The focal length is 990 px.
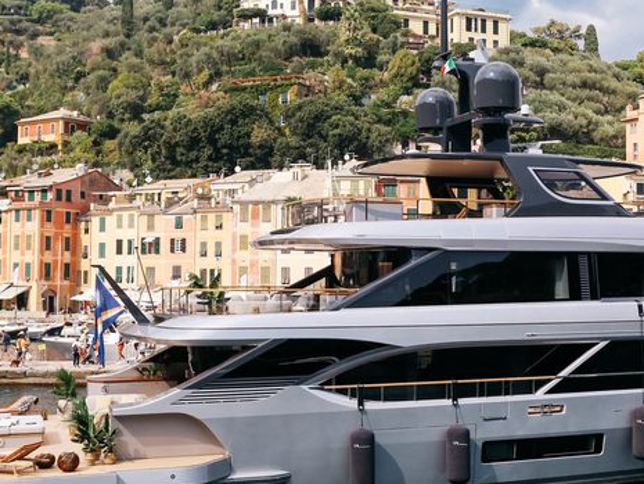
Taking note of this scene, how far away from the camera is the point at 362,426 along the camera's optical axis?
50.8 ft

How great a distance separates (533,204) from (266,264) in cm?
3471

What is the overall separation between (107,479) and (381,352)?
14.4ft

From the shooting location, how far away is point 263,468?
15.4m

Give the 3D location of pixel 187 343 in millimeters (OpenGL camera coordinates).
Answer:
(-2020, -1537, -15492)

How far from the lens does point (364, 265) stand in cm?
1750

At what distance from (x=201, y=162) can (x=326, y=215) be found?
59.1 metres

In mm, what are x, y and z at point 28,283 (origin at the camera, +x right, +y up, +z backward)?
(-17206, -2442, -61340)

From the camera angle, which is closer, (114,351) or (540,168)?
(540,168)

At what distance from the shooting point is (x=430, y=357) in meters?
15.9

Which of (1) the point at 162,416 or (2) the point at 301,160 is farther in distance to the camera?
(2) the point at 301,160

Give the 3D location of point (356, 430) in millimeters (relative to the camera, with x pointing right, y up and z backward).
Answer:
(542, -2910, -15414)

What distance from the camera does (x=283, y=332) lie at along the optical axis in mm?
15451

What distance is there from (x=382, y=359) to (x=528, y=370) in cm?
247

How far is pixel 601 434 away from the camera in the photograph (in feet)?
53.6

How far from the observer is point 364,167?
19657 mm

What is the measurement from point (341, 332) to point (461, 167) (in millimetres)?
4946

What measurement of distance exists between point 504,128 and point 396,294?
488 cm

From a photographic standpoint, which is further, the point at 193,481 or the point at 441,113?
the point at 441,113

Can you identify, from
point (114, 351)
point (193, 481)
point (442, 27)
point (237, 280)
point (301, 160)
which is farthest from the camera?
point (301, 160)

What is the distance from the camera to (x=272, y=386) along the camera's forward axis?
50.3ft

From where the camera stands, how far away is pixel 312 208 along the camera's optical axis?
19.2 meters

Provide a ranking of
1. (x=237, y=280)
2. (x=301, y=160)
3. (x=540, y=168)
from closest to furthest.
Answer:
(x=540, y=168), (x=237, y=280), (x=301, y=160)
